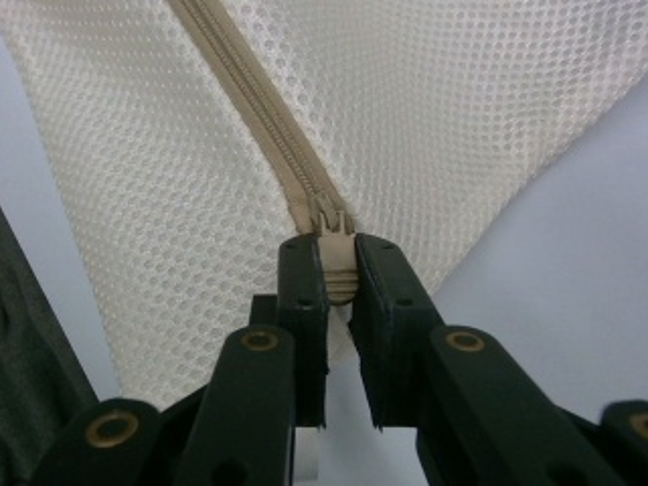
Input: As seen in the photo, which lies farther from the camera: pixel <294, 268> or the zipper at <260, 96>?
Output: zipper at <260, 96>
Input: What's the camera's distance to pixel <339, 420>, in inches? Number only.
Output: 5.5
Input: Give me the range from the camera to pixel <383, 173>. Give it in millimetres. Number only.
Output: 118
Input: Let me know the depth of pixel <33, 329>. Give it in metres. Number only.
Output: 0.215
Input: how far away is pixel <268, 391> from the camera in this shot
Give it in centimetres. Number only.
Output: 5.8
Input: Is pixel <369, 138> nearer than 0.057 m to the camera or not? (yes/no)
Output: No
